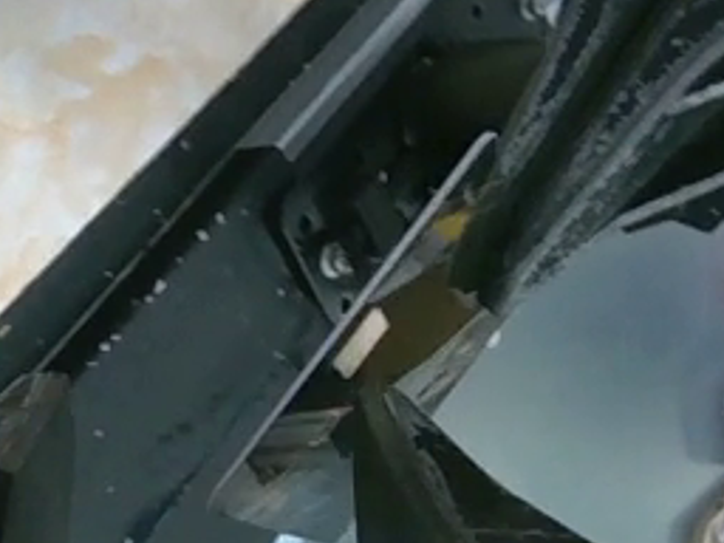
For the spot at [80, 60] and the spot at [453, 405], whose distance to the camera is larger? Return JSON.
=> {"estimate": "spot at [453, 405]"}
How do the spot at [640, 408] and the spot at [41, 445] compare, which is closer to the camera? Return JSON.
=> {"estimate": "spot at [41, 445]"}
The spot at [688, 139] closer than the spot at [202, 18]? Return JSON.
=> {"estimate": true}
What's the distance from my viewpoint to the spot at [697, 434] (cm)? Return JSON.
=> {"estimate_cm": 76.8}
